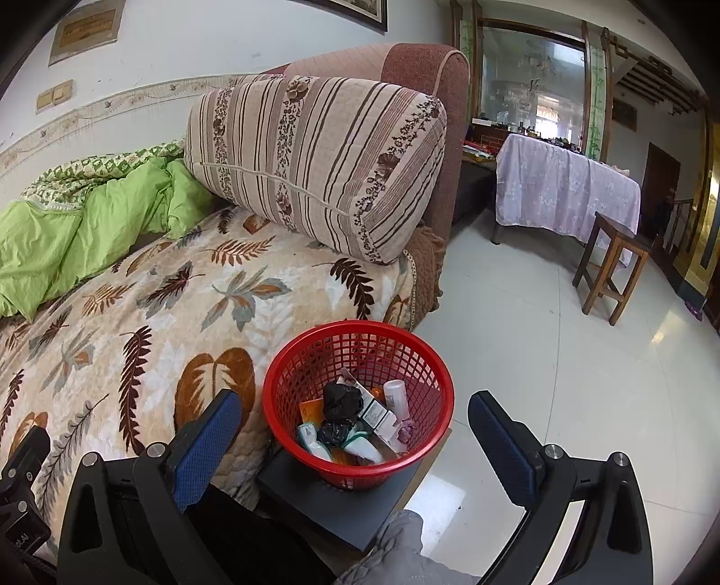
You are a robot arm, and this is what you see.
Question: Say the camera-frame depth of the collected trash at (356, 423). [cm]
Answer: about 33 cm

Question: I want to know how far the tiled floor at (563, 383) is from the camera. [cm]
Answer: about 77 cm

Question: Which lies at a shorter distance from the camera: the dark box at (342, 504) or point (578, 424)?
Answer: the dark box at (342, 504)

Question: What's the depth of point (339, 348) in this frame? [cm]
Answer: about 38 cm

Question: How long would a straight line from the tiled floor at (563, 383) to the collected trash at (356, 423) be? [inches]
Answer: about 35 in

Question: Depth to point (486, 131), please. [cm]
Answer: about 219 cm

